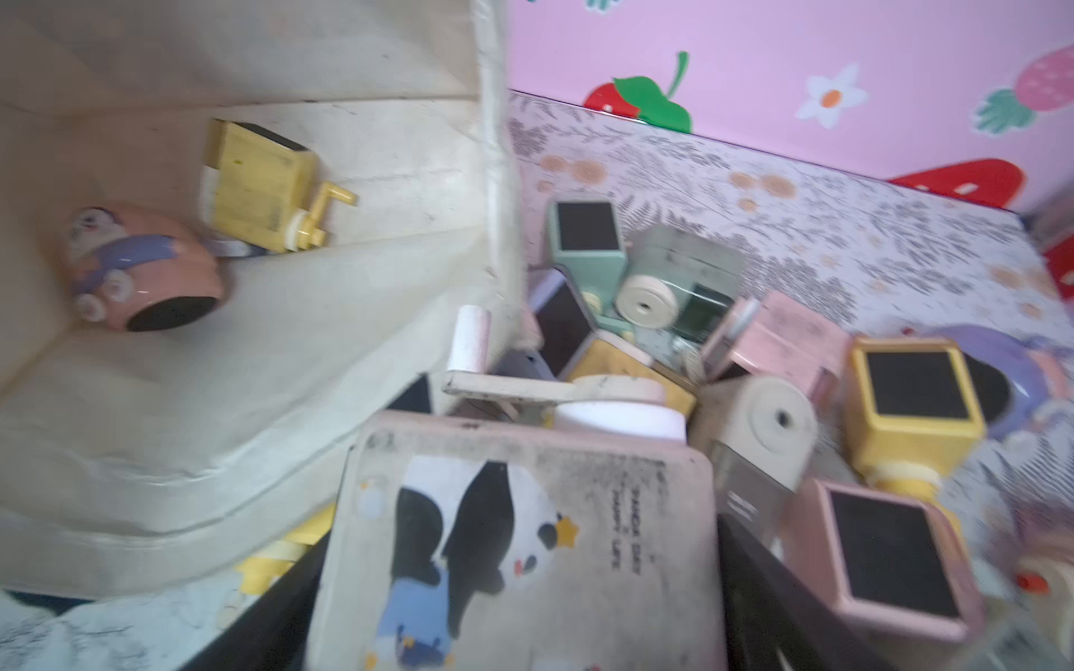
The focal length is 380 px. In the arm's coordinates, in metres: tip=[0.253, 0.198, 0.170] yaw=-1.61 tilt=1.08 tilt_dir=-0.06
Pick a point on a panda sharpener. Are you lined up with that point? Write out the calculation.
Panda sharpener: at (522, 540)
Spot straight below the gripper: (533, 544)
Error right in the picture ≈ -0.004 m
Error up in the picture ≈ -0.004 m
Picture right, in the arm's axes = (cos(yaw), sin(yaw)) = (cos(-1.61), sin(-1.61)) = (-0.039, -0.999)
Picture up, in the arm's axes = (-sin(yaw), cos(yaw)) = (0.999, -0.039)
Move = error right · picture right + error up · picture up = -0.004 · (-0.039, -0.999) + (-0.004) · (0.999, -0.039) = (-0.004, 0.004) m
New position = tip + move = (0.253, 0.198) + (-0.004, 0.004) = (0.249, 0.202) m
Length of the move = √((-0.004)² + 0.004²) = 0.006 m
Lined up (within 0.02 m)? 0.006 < 0.02, so yes
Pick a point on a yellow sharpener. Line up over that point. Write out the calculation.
Yellow sharpener: at (262, 185)
Spot straight below the gripper: (533, 544)
Error right in the picture ≈ -0.212 m
Error up in the picture ≈ 0.241 m
Picture right, in the arm's axes = (cos(yaw), sin(yaw)) = (cos(-1.61), sin(-1.61)) = (-0.039, -0.999)
Picture up, in the arm's axes = (-sin(yaw), cos(yaw)) = (0.999, -0.039)
Move = error right · picture right + error up · picture up = -0.212 · (-0.039, -0.999) + 0.241 · (0.999, -0.039) = (0.249, 0.202) m
New position = tip + move = (0.253, 0.198) + (0.249, 0.202) = (0.502, 0.400) m
Length of the move = √(0.249² + 0.202²) = 0.321 m
Lined up before moving (within 0.02 m)? 0.321 ≥ 0.02, so no
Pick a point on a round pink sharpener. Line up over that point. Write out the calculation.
Round pink sharpener: at (140, 267)
Spot straight below the gripper: (533, 544)
Error right in the picture ≈ -0.259 m
Error up in the picture ≈ 0.159 m
Picture right, in the arm's axes = (cos(yaw), sin(yaw)) = (cos(-1.61), sin(-1.61)) = (-0.039, -0.999)
Picture up, in the arm's axes = (-sin(yaw), cos(yaw)) = (0.999, -0.039)
Move = error right · picture right + error up · picture up = -0.259 · (-0.039, -0.999) + 0.159 · (0.999, -0.039) = (0.169, 0.253) m
New position = tip + move = (0.253, 0.198) + (0.169, 0.253) = (0.422, 0.451) m
Length of the move = √(0.169² + 0.253²) = 0.304 m
Lined up before moving (within 0.02 m)? 0.304 ≥ 0.02, so no
